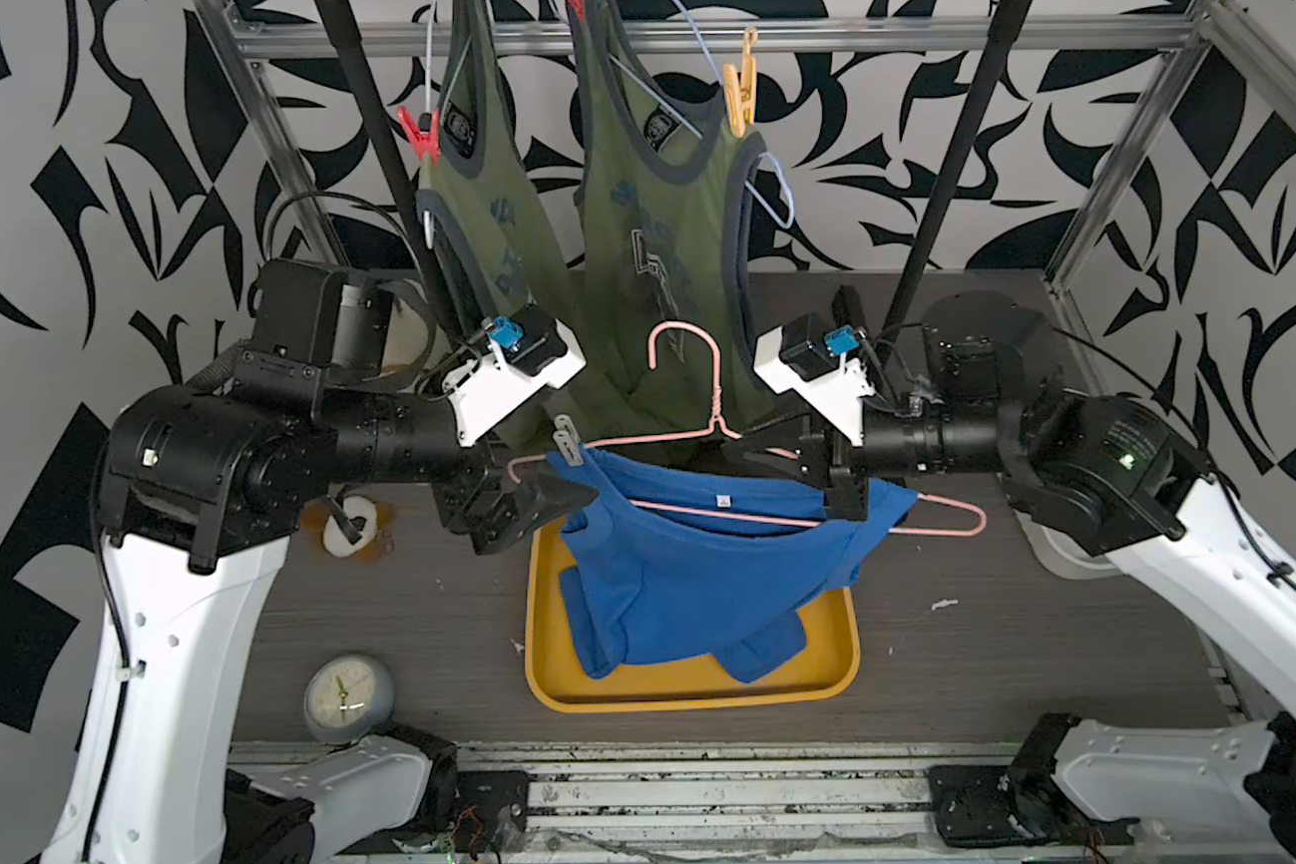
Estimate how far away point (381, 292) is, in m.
0.424
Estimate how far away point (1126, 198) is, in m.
1.115
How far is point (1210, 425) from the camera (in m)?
0.942
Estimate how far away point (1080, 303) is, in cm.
126.1
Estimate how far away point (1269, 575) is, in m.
0.408
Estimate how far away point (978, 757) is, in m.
0.793
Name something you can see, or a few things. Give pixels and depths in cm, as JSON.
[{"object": "small round clock", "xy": [347, 698], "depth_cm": 78.9}, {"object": "blue wire hanger", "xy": [770, 183], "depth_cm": 116.2}]
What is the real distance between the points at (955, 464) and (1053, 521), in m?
0.068
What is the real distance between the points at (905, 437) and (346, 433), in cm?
34.3
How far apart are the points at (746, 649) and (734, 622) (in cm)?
3.2
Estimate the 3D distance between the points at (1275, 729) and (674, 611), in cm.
52.9
